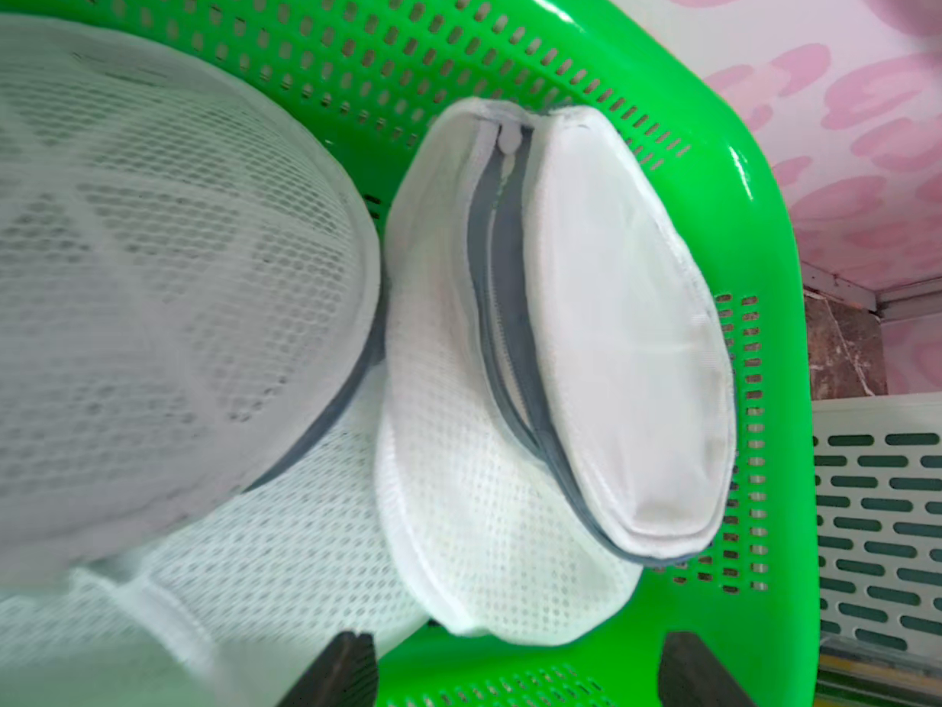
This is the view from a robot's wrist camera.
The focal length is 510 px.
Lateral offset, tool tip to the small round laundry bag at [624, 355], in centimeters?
Right 3.9cm.
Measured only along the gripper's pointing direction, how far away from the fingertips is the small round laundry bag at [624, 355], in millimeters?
About 103mm.
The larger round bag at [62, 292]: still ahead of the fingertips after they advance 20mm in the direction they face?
Yep.
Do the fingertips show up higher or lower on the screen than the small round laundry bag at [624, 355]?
Lower.
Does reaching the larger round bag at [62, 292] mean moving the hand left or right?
Left.
